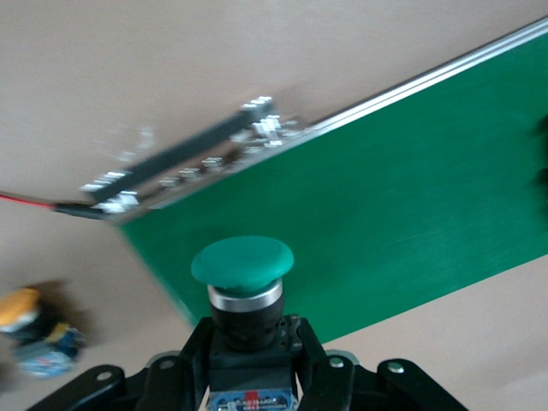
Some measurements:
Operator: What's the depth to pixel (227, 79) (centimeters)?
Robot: 23.6 cm.
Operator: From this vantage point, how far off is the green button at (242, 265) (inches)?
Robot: 4.8 in.
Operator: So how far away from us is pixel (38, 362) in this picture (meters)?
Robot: 0.283 m.
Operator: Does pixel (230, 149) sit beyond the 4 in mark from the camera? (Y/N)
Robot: Y.
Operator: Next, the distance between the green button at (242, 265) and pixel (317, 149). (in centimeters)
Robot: 9.4 cm.
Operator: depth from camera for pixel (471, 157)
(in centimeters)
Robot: 19.9 cm.
